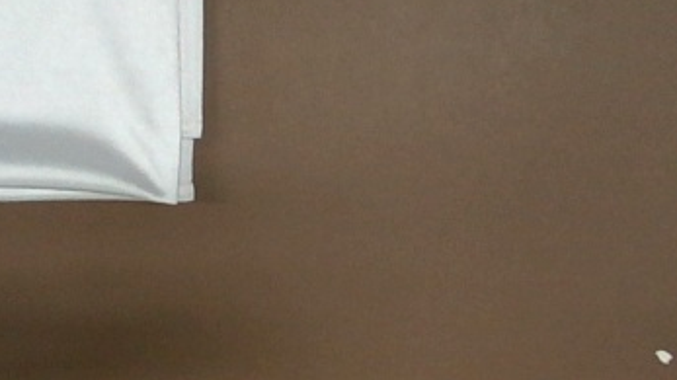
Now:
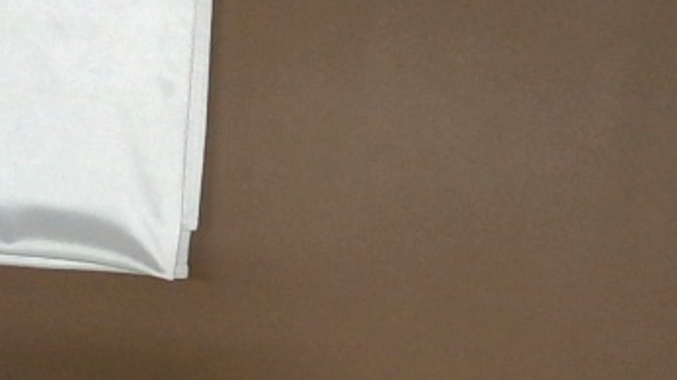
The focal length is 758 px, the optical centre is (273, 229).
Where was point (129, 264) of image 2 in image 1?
[118, 187]
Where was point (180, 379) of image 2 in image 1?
[194, 327]
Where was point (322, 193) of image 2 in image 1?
[361, 78]
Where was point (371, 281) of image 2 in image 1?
[429, 187]
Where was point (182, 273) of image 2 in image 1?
[187, 195]
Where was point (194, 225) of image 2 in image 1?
[197, 130]
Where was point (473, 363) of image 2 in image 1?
[560, 281]
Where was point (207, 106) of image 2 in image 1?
out of view
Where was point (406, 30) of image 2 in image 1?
out of view
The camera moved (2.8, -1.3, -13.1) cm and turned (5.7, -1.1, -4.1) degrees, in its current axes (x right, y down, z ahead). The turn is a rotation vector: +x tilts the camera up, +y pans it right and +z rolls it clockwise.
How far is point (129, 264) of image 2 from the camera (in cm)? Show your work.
Match in image 1: (118, 187)
Lens distortion: small
Corrected for the turn = (118, 187) rotated by (-5.7, 1.1, 4.1) degrees = (134, 252)
Disparity in y = 252 - 264 = -12 px
Pixels from centre = 252 - 229 = 23 px
Depth = (focal length · move down - pixels from centre · move ahead) / disparity = (758 · (-1.3) - 23 · (-13.1)) / (-12) = (-985.4 - (-301.3)) / (-12) = -684.1 / (-12) = 57.0 cm
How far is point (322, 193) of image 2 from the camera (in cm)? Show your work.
Match in image 1: (361, 78)
Lens distortion: small
Corrected for the turn = (361, 78) rotated by (-5.7, 1.1, 4.1) degrees = (382, 162)
Disparity in x = 382 - 322 = 60 px
Pixels from centre = 382 - 273 = 109 px
Depth = (focal length · move right - pixels from centre · move ahead) / disparity = (758 · 2.8 - 109 · (-13.1)) / 60 = (2122.4 - (-1427.9)) / 60 = 3550.3 / 60 = 59.2 cm
